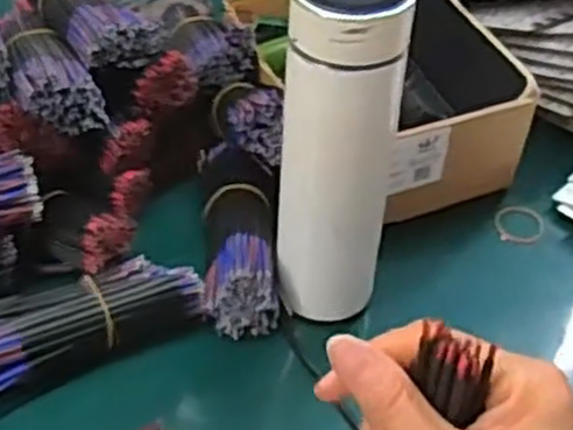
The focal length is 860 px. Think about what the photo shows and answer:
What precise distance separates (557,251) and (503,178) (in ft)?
0.208

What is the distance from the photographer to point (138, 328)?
21.24 inches

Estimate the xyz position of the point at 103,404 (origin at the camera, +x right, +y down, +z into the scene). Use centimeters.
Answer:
(-10.8, 10.9, 51.0)

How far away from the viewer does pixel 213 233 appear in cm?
58.7

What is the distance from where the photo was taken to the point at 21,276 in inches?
22.05

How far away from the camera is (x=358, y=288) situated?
553 mm

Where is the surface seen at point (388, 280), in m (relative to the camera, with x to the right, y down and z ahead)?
(0.069, 0.043, 0.612)

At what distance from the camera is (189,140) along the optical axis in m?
0.750

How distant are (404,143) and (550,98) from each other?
0.181 m

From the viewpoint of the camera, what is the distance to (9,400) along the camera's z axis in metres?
0.495

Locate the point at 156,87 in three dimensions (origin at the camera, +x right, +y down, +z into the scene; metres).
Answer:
(-0.092, -0.089, 0.595)

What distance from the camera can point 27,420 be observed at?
49.4cm

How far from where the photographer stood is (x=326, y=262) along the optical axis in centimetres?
53.8

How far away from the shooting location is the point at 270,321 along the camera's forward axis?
0.548 meters
